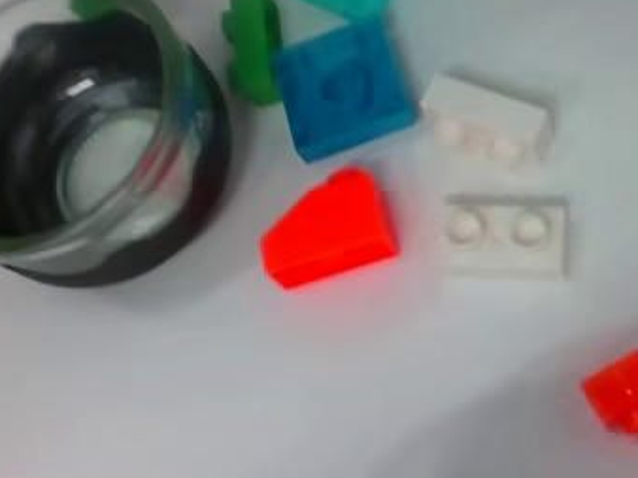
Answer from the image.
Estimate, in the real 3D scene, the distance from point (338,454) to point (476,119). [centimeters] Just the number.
8.9

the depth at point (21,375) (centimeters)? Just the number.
31.4

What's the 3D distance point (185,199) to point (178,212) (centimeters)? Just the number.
0.4

